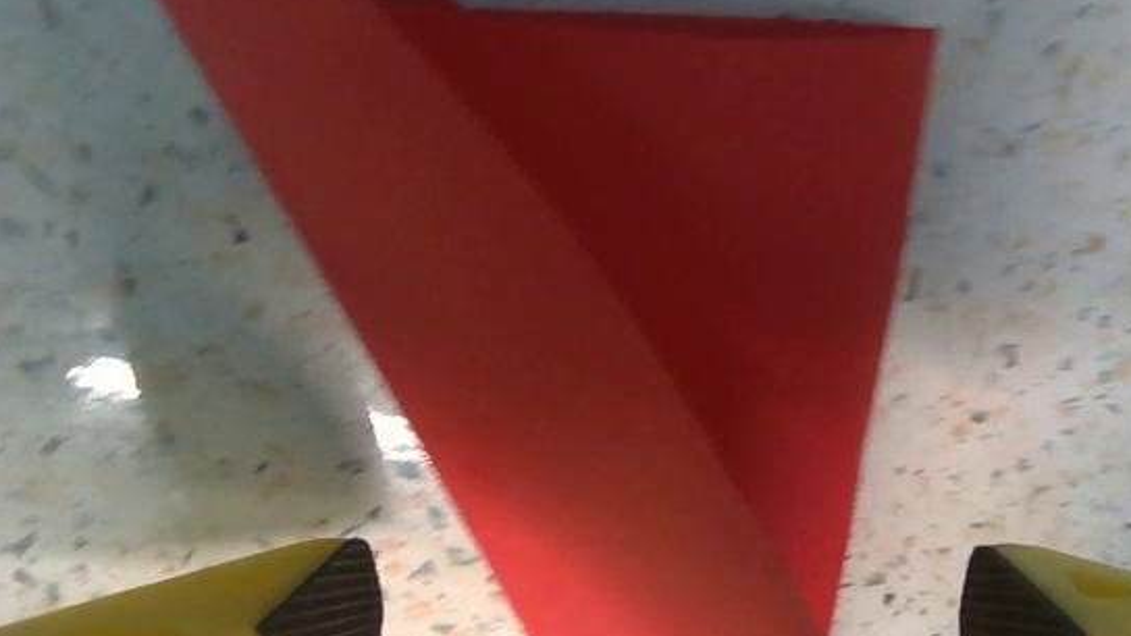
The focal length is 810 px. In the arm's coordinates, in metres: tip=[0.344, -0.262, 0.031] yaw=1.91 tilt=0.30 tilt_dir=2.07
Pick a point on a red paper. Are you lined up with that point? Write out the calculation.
Red paper: pixel (603, 242)
Going straight down, the gripper lands at: (627, 482)
Error right in the image ≈ -0.003 m
Error up in the image ≈ 0.037 m
Image right, in the arm's axes = (cos(yaw), sin(yaw)) = (cos(1.91), sin(1.91)) = (-0.333, 0.943)
Image up, in the arm's axes = (-sin(yaw), cos(yaw)) = (-0.943, -0.333)
Move = error right × image right + error up × image up = -0.003 × (-0.333, 0.943) + 0.037 × (-0.943, -0.333) = (-0.034, -0.015) m
New position = tip + move = (0.344, -0.262) + (-0.034, -0.015) = (0.310, -0.277) m
Distance to move = √((-0.034)² + (-0.015)²) = 0.037 m
Lined up (within 0.02 m)? 0.037 ≥ 0.02, so no
